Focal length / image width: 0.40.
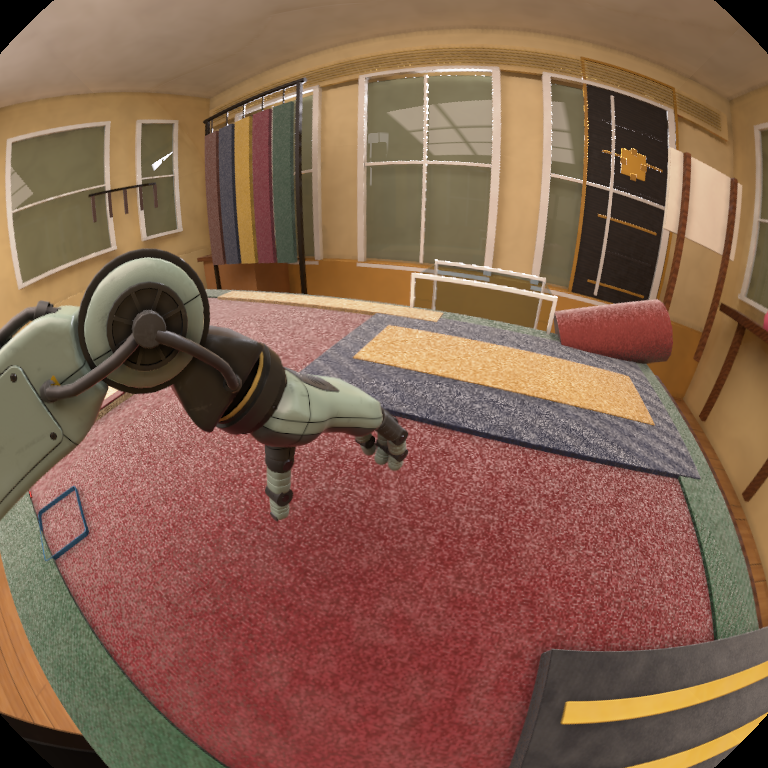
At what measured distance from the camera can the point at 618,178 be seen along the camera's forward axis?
1.589 m

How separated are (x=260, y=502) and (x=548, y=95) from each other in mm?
3166

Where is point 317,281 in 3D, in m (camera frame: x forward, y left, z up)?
(3.176, 0.731, 1.127)

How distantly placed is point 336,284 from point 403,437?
3.050m

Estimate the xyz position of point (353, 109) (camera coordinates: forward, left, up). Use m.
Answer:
(2.172, 0.305, 2.746)

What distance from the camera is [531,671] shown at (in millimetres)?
222

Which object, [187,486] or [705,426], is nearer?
[187,486]

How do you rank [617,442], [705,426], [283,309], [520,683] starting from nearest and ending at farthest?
1. [520,683]
2. [617,442]
3. [283,309]
4. [705,426]

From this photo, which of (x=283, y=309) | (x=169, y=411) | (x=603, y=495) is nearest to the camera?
(x=603, y=495)

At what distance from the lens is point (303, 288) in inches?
89.38

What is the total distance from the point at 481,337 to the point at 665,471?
0.727 m

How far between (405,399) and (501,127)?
272.2cm

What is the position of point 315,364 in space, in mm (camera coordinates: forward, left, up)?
(835, 191, 54)

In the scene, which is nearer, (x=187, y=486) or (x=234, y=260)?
(x=187, y=486)

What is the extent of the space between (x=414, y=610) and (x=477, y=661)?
0.109 meters

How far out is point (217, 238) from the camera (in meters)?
2.337

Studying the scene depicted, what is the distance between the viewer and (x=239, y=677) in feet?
0.700

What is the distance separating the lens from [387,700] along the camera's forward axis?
0.210m

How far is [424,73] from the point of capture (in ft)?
5.777

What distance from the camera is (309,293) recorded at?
10.804 feet

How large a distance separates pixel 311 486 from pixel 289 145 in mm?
2328

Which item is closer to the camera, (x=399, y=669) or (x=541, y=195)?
(x=399, y=669)

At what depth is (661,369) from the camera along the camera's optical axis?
6.950 ft
